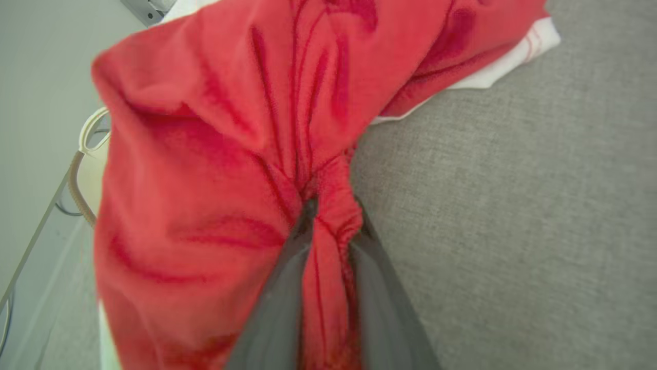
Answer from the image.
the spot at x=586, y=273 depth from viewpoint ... 6.9 cm
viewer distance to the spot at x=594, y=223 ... 7.1 cm
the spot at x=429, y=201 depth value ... 8.1 cm
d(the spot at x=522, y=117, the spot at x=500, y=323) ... 6.7 cm
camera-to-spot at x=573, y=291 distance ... 6.9 cm
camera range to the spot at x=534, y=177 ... 7.7 cm
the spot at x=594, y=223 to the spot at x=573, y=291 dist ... 2.2 cm
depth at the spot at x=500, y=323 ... 7.1 cm
